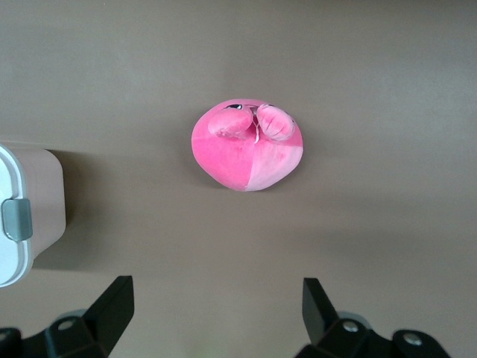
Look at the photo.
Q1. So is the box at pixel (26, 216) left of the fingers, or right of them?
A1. Left.

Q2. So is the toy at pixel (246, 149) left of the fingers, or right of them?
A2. Right.

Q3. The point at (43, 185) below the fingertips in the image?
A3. No.

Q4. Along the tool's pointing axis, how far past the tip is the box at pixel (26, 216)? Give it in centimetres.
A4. 28.1 centimetres.

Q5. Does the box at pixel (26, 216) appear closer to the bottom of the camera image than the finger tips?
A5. No.

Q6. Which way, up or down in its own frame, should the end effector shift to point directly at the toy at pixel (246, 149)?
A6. Up.

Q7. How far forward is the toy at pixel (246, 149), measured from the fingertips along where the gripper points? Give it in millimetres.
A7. 255 millimetres.

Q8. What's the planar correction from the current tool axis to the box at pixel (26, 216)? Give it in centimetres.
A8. Left: 31.8 centimetres, then down: 2.9 centimetres.

